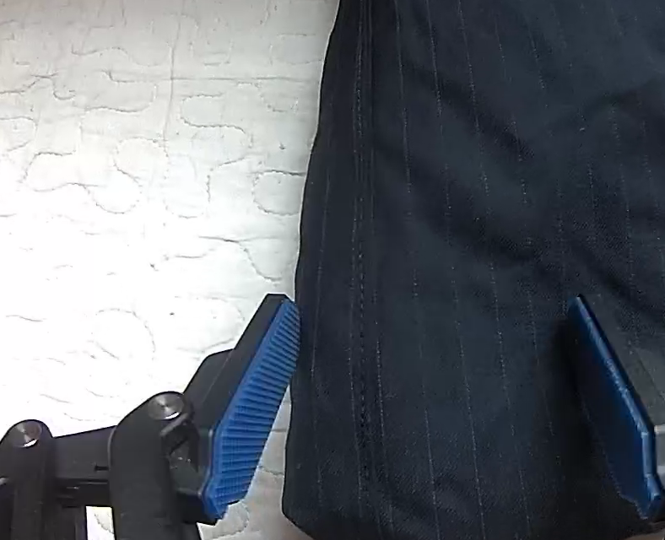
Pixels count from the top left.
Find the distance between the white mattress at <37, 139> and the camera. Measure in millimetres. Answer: ~183 mm
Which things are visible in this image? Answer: A dark striped garment, a white quilted covering and the two jaws of a gripper are visible.
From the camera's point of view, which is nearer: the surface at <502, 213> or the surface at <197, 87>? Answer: the surface at <502, 213>
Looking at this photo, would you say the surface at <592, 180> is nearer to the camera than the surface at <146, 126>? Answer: yes
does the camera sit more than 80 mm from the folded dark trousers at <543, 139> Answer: yes
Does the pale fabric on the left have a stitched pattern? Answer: Yes, it does.
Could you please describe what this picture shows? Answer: A gripper with black and blue jaws is positioned over a dark pinstriped garment lying on a white quilted surface.
